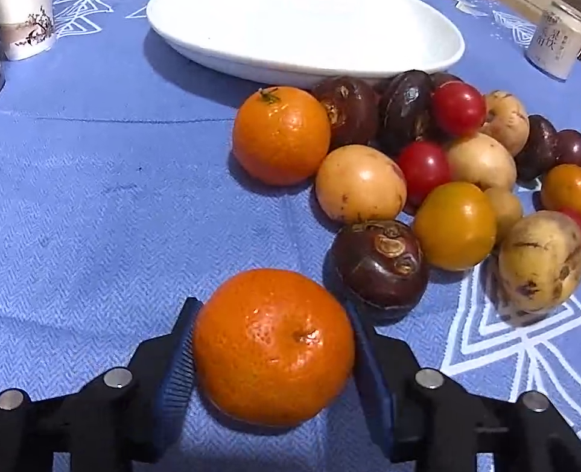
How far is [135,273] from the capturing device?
0.451 feet

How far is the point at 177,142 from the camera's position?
7.32 inches

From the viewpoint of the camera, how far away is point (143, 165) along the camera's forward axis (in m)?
0.173

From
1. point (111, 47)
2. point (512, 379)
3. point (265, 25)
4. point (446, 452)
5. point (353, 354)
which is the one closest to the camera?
point (446, 452)

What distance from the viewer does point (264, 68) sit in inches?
7.26

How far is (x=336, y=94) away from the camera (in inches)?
6.77

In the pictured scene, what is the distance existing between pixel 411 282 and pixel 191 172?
0.113 m

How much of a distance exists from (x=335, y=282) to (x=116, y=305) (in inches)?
3.40

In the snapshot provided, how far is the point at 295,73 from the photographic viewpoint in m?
0.185

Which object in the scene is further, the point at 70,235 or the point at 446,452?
the point at 70,235

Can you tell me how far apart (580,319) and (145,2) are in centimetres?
45.9

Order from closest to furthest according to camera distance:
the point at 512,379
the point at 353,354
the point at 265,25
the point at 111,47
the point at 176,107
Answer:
1. the point at 353,354
2. the point at 512,379
3. the point at 176,107
4. the point at 111,47
5. the point at 265,25

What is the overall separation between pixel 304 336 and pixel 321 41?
0.255 meters

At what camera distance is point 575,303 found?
6.01 inches

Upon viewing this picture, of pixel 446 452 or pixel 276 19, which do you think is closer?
pixel 446 452

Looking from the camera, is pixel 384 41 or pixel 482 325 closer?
pixel 482 325

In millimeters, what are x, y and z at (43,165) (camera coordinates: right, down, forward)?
(-133, -36, 165)

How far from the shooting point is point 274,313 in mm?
93

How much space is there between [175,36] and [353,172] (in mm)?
140

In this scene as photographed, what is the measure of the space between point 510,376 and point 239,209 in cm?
14.0

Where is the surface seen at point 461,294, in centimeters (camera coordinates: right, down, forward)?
(7.5, 2.6, 15.0)

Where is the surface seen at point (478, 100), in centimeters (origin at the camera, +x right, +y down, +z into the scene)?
(10.0, -6.9, 16.8)

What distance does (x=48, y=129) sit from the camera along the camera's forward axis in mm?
183
